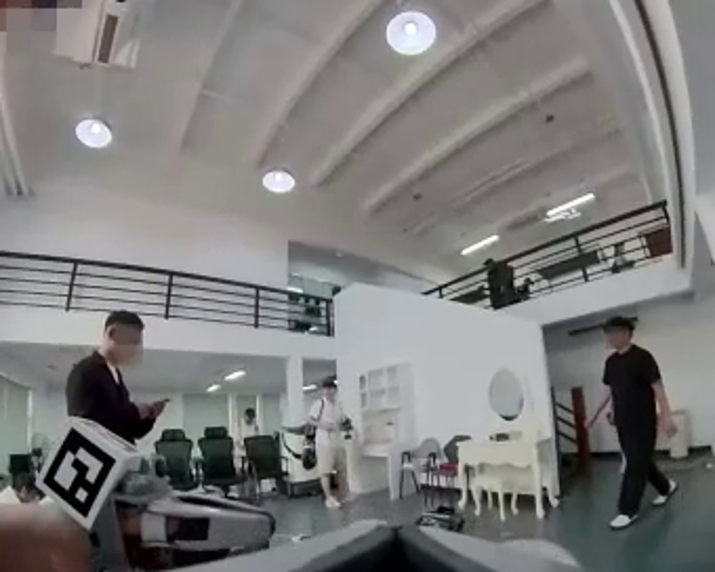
Where along the depth axis is point 200,156, counting from the camera in m?
The camera depth at point 200,156 is 6.39 m.
What distance separates point 360,289 from the camera in m?
The camera is separated from point 360,289 by 5.89 m.
whats closer to the camera point 518,127 or point 686,390
Comparing point 518,127 with point 686,390, the nearer to the camera is point 686,390.
Let me check the distance from point 518,127 to point 480,162. Give it in m.
Measured point to point, point 518,127 and point 480,162 are 1.11 m apart.
Tell me the distance between the camera and point 480,293. Give it in m.
The photo places point 480,293 at a depth of 5.91 m.
Give me the range from the camera to point 480,162. Give it in m.
The photo places point 480,162 at a depth of 6.57 m.
distance camera point 583,162
Give it in m.
In camera coordinates, point 583,162 has a depth of 6.08 m.
